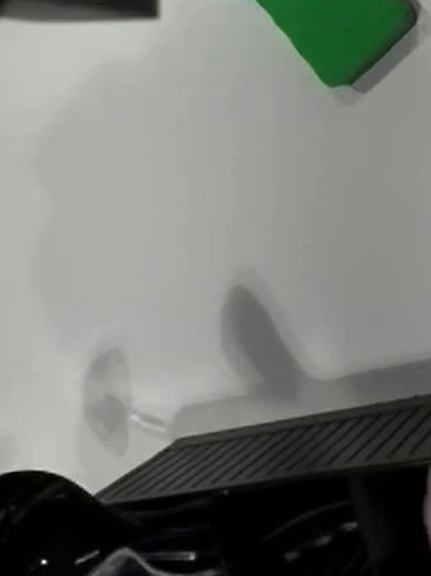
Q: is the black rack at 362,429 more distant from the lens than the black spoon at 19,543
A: yes
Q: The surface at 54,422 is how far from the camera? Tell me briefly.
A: Maybe 26.9 inches.
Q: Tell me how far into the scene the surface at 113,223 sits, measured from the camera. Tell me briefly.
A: About 24.6 inches from the camera.
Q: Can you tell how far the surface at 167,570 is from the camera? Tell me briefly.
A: 19.6 inches.
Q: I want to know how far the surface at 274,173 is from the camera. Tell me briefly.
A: Somewhere near 22.3 inches.
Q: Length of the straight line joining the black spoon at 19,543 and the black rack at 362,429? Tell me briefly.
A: ~6.8 inches
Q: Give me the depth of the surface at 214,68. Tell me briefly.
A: It's roughly 22.3 inches from the lens.
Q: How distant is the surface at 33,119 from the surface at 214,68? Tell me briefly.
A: They're about 5.0 inches apart.
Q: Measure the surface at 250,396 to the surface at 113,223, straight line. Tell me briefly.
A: Best guess: 5.0 inches.
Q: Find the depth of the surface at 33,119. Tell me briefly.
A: That's 24.9 inches.
